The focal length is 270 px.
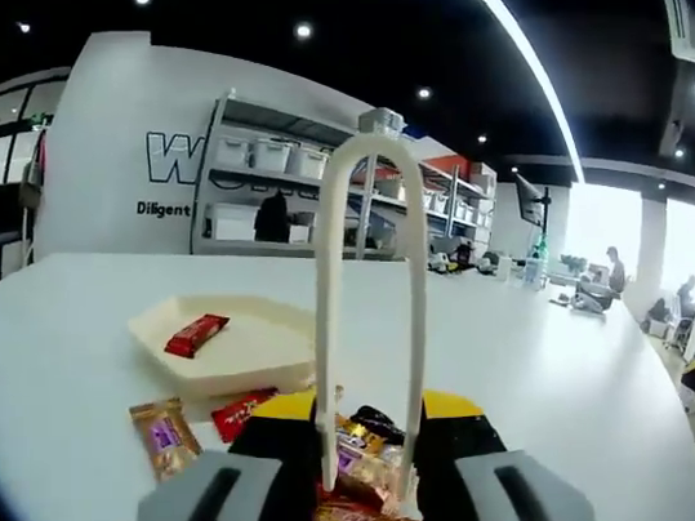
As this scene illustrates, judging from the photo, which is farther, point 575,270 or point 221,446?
point 575,270

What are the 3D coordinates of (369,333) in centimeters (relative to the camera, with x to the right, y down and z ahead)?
(2.9, 9.9, 36.0)

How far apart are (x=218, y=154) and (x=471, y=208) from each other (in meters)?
3.417

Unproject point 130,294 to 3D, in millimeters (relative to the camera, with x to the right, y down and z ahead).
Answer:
(-370, 52, 352)

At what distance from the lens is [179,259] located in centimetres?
70.9

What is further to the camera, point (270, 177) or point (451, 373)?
point (270, 177)

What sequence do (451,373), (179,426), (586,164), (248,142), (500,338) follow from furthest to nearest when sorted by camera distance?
(586,164) > (248,142) > (500,338) > (451,373) > (179,426)

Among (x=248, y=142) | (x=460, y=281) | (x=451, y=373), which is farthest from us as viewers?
(x=248, y=142)

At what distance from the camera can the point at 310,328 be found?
0.299 m

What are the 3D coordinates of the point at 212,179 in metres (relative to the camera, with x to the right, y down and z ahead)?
(-1.250, -0.746, 2.212)

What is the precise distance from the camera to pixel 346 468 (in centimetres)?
11.2

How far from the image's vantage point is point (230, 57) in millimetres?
1977

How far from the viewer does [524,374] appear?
0.826ft

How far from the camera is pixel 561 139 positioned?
3.041 meters

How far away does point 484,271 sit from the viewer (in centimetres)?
133.3

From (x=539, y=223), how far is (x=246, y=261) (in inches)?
79.04

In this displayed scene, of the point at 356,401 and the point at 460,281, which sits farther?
the point at 460,281

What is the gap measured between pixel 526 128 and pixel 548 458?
15.041 ft

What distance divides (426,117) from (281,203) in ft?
8.738

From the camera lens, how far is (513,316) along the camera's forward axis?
20.31 inches

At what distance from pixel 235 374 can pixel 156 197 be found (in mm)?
2455

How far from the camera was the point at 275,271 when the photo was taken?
727 millimetres

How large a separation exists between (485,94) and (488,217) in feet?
7.074
